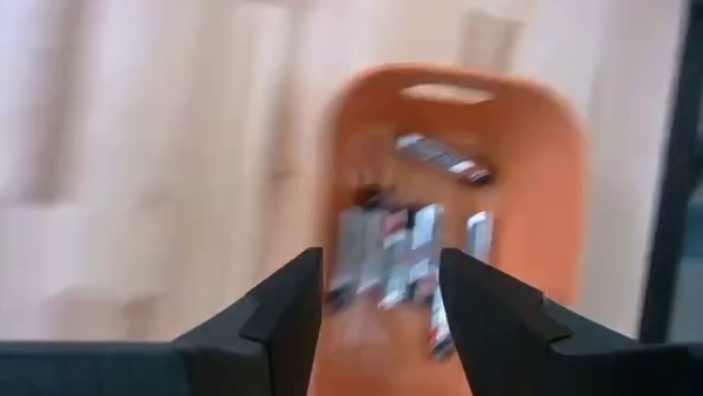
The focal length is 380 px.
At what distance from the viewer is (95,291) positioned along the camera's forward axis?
7.20 inches

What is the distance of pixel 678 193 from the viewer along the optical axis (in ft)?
0.777

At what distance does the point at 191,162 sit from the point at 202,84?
0.128 feet

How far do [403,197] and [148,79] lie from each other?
14.1cm

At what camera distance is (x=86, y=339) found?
182 millimetres

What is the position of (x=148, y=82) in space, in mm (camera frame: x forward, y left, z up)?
(185, 100, 57)

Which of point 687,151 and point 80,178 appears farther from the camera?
point 687,151

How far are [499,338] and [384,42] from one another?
172 millimetres

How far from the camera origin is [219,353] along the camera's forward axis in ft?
0.133

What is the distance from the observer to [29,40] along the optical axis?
0.580 ft

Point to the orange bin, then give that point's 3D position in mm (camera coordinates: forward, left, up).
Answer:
[538,198], at (176, -87, 0)

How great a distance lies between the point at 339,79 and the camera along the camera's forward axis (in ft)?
0.660

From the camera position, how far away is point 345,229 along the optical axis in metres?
0.195

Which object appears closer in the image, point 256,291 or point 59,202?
point 256,291

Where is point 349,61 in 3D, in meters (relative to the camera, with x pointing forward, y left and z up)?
(0.202, 0.001, 0.072)

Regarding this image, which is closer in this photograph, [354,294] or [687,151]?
[354,294]

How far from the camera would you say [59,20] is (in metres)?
0.179

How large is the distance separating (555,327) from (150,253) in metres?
0.182
